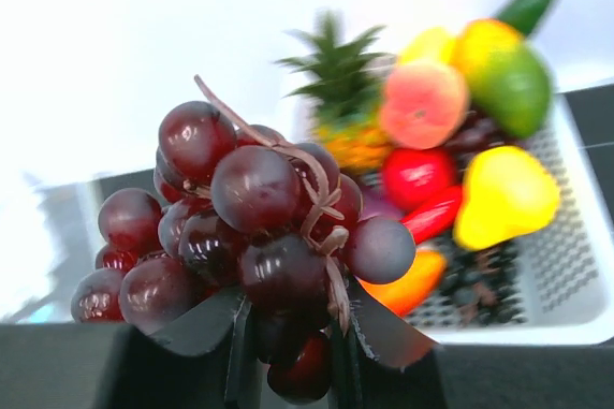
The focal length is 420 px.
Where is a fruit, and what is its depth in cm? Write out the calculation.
Position in the image: (508, 79)
Endpoints: (466, 27), (540, 126)
Size in pixels = √((540 − 466)² + (126 − 27)²) = 124 px
True size ≈ 11.4 cm
Depth = focal length × true size / size in pixels = 420 × 11.4 / 124 = 38.6 cm
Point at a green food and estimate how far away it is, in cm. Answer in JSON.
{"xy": [527, 8], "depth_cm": 38.5}
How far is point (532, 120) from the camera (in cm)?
35.1
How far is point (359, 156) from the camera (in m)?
0.443
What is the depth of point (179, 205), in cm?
12.0
